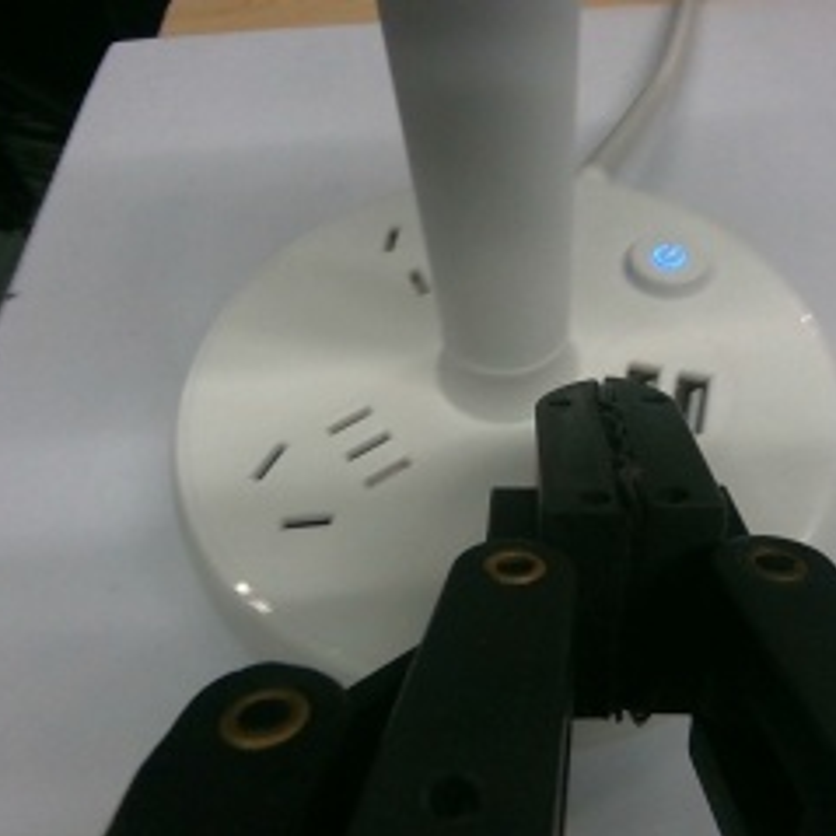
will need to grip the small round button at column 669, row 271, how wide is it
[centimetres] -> 1.6 centimetres
